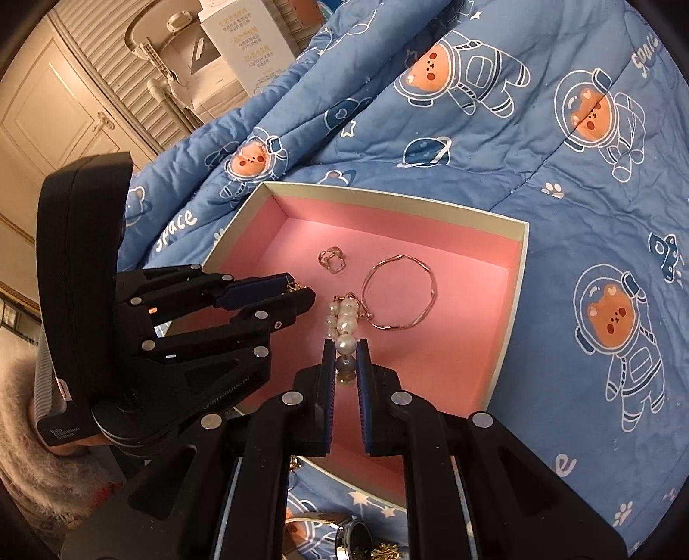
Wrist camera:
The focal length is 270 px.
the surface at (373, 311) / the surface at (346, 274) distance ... 4 cm
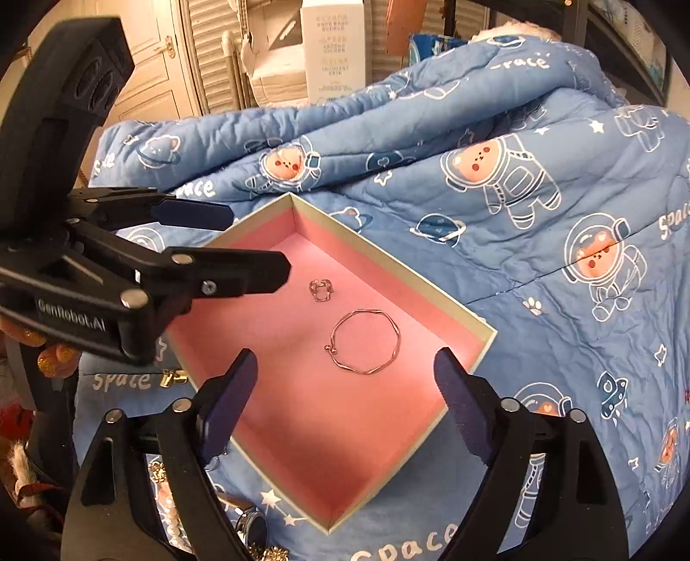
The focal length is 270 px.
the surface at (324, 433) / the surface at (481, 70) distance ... 36 cm
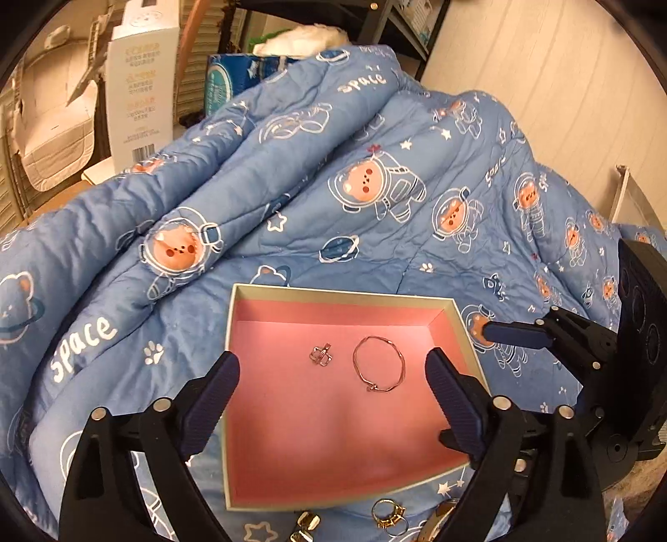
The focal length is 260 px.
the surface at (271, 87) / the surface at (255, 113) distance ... 4 cm
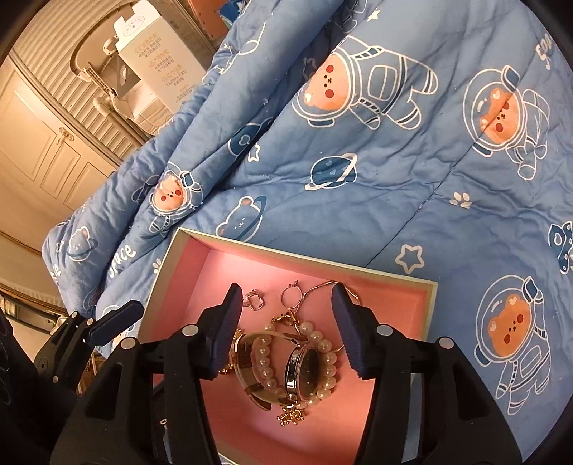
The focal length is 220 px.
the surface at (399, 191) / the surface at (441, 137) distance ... 6 cm
